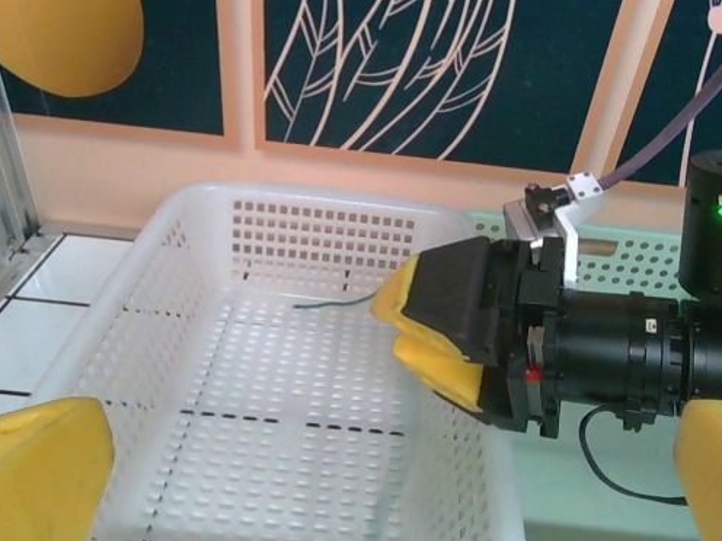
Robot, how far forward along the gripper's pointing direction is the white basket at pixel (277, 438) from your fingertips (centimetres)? About 23.6 centimetres, forward only.
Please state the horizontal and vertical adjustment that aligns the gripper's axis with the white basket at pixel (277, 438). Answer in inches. It's 3.3 inches left and 10.3 inches down in the gripper's frame.
